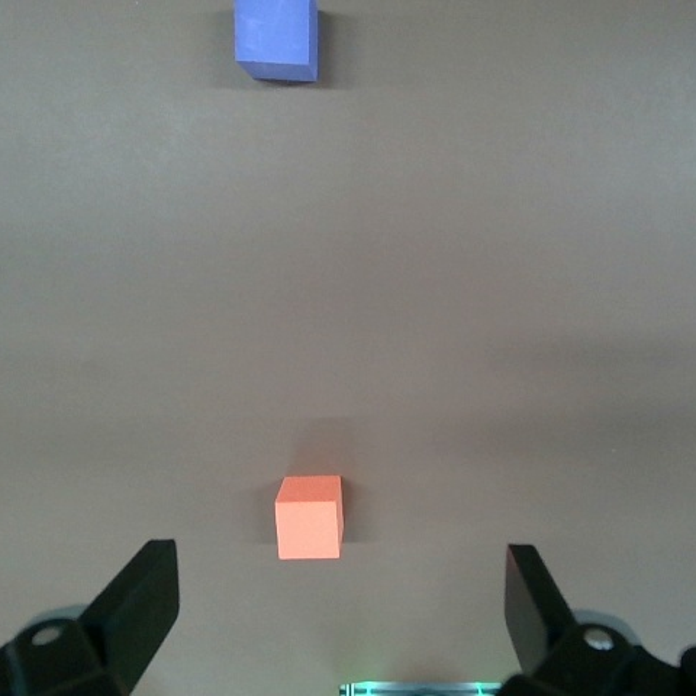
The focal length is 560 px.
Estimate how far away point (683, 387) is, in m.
0.582
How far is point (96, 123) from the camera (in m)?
0.514
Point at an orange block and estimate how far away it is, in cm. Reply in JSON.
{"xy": [309, 515], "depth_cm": 54.9}
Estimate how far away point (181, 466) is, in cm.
59.8
